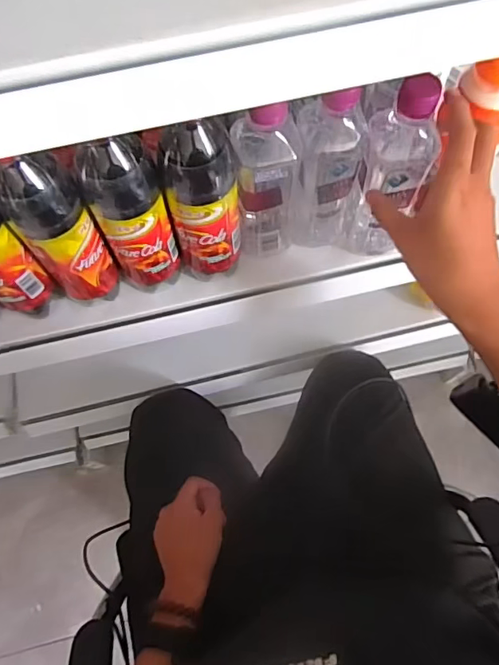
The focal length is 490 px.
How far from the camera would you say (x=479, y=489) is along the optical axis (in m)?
1.106

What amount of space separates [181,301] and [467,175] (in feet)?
0.998

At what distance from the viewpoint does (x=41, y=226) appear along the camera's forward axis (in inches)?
15.38

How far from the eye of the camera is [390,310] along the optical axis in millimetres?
783

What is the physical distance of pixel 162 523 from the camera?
581 millimetres

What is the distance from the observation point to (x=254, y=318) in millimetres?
812

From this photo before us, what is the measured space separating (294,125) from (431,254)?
0.520 feet

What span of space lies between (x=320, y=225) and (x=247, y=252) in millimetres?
81

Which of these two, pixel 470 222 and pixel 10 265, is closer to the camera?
pixel 470 222

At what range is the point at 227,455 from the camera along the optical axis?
753 mm

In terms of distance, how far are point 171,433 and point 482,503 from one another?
1.399 ft

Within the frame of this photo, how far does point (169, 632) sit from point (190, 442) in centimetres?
28.7

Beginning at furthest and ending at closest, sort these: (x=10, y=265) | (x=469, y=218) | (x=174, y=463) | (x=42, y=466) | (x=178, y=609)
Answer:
(x=42, y=466) > (x=174, y=463) > (x=178, y=609) > (x=10, y=265) > (x=469, y=218)

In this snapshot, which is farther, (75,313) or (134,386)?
(134,386)

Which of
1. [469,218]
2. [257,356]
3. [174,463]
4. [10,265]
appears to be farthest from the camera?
[257,356]

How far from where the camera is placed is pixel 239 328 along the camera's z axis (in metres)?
0.811

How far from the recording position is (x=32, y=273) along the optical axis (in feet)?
1.477

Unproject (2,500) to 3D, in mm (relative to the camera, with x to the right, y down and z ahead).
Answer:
(-567, 385, 1125)

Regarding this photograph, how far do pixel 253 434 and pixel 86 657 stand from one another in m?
0.720

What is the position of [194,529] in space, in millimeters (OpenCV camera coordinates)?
(-64, 226, 564)

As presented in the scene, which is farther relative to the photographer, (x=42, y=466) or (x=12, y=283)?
(x=42, y=466)

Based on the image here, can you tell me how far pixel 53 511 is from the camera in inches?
45.66

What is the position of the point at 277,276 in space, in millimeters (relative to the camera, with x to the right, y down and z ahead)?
(30, -60, 527)
